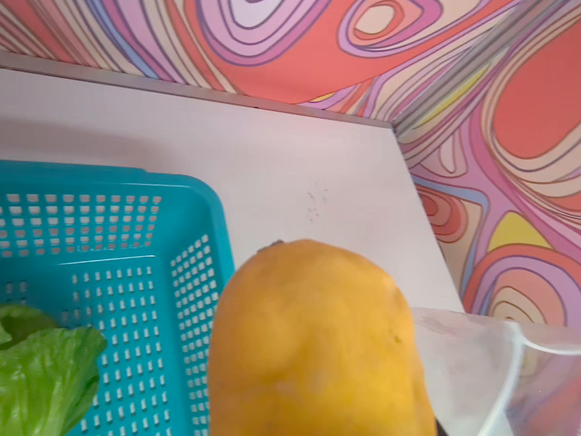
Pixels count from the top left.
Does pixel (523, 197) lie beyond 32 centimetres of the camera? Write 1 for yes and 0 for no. 1
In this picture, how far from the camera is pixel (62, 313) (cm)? 32.5 centimetres
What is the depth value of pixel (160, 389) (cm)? 33.2 centimetres
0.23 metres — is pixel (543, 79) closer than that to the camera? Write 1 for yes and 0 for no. 0
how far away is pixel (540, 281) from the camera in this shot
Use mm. 552 millimetres
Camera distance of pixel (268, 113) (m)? 0.564 metres
